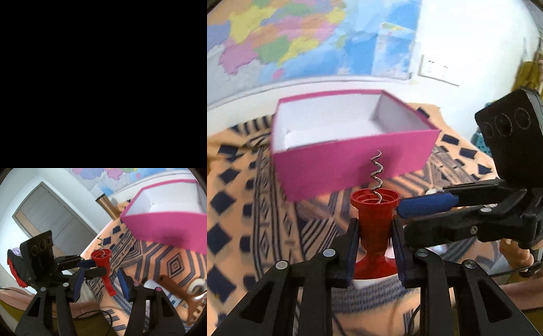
The real-world distance between point [122, 305] and the cloth at pixel [161, 266] is approximately 127 millimetres.
The real-world distance between point [115, 211] and point [76, 236] is approximately 999 millimetres.
The real-world distance between point [114, 302] and point [99, 231] is approximately 1340 millimetres.
The real-world distance between point [100, 242] and point [71, 213] is approximately 1095 millimetres.
The distance from the camera to point [100, 242] comes out to 433 millimetres.
The camera is separated from the cloth at pixel [161, 266] by 139 millimetres.
Along the camera's viewing axis, point [76, 236] is 1338 millimetres out.
In terms of distance to the camera, between point [114, 302] and point [99, 231] the larger belongs to point [99, 231].
